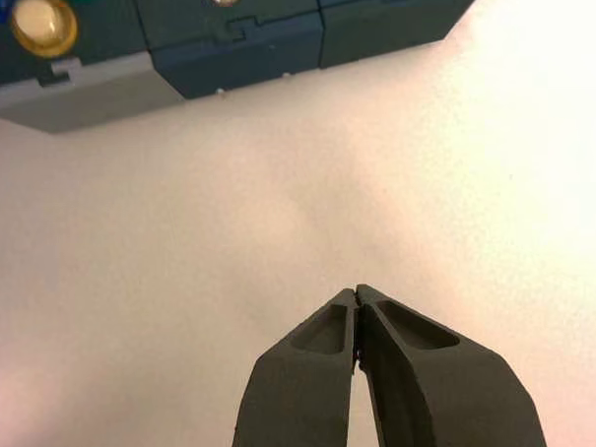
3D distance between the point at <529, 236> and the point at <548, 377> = 12 cm
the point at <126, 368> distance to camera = 33 cm
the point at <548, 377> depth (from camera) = 33 cm
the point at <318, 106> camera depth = 33 cm
